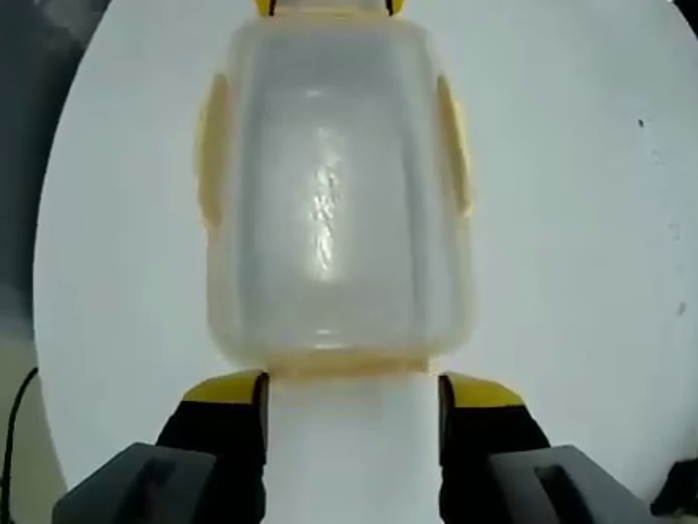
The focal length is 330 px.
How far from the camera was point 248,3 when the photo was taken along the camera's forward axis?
0.21m

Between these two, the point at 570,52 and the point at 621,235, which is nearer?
the point at 621,235

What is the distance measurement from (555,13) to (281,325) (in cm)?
42.2

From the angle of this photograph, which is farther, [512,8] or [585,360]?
[512,8]

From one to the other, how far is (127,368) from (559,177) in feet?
1.12

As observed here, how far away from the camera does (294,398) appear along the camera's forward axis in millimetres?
188

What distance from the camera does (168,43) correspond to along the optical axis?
206mm

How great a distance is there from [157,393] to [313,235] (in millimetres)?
147

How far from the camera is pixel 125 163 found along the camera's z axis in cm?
19.4

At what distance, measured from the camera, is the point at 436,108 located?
0.21 metres

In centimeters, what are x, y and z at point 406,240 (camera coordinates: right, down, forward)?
(3.5, -1.3, 20.3)

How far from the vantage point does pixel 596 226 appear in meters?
0.22

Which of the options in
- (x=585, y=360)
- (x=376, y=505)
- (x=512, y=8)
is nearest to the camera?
(x=376, y=505)

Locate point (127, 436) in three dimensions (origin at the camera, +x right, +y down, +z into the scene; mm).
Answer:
(-154, 128, 174)

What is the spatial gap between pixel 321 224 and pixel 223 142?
87mm

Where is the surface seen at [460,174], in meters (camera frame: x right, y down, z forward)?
(0.075, -0.058, 0.211)

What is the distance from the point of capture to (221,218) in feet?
0.64

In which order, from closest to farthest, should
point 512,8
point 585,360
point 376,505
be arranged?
point 376,505 → point 585,360 → point 512,8

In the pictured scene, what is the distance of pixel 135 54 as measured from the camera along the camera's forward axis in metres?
0.20

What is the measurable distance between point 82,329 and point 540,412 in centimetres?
33.2

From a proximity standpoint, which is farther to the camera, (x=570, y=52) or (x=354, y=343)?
(x=570, y=52)

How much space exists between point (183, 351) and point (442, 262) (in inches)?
6.71

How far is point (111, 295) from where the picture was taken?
0.18m
